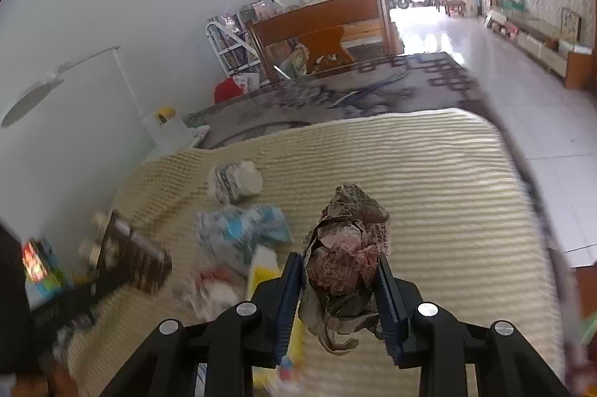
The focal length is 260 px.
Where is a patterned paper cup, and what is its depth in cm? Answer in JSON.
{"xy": [234, 178], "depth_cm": 35.4}
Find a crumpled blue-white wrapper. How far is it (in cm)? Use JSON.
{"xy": [237, 229], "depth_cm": 27.1}
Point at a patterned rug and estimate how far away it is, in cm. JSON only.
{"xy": [377, 90], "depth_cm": 49.8}
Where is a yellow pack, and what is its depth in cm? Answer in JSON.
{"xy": [261, 272], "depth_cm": 23.0}
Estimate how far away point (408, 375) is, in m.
0.17
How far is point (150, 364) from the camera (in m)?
0.05
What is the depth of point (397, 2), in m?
3.88
